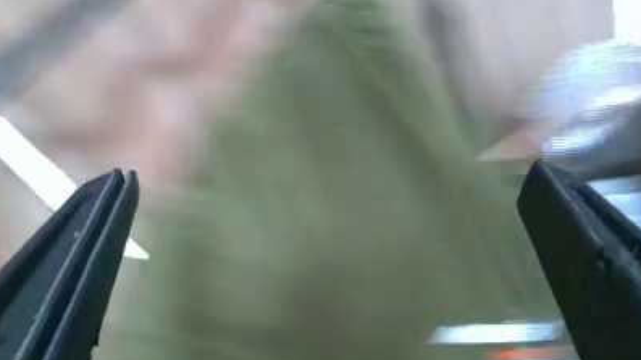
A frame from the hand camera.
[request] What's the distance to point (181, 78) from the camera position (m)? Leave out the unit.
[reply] 0.780
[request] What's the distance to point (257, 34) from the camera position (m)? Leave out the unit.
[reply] 0.847
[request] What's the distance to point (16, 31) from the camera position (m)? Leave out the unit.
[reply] 0.634
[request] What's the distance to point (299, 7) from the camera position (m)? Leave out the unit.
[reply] 0.883
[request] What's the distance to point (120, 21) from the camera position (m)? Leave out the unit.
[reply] 0.699
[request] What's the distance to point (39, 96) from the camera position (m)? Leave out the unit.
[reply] 0.669
